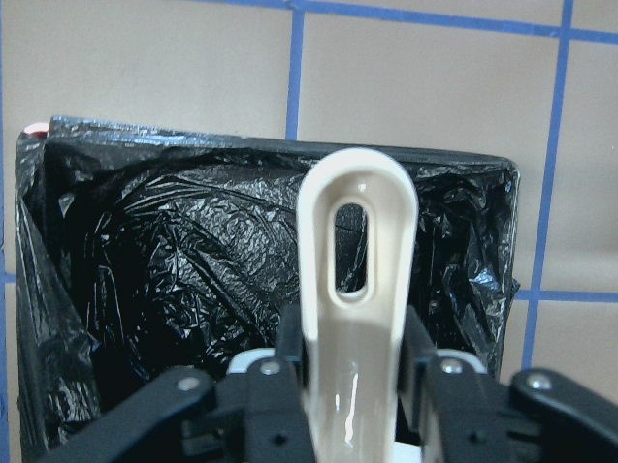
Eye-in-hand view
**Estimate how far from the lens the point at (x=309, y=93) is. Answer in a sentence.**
The camera depth at the point at (x=309, y=93) is 0.422 metres.

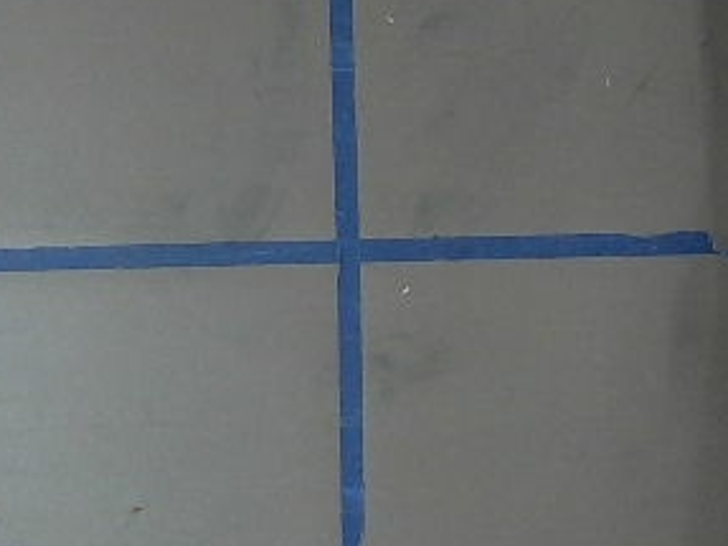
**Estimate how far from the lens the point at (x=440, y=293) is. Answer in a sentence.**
The camera depth at the point at (x=440, y=293) is 0.508 metres.

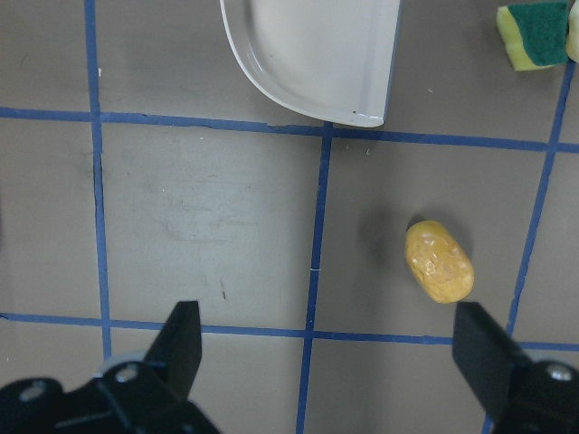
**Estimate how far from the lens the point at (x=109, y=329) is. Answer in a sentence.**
The camera depth at the point at (x=109, y=329) is 0.477 metres.

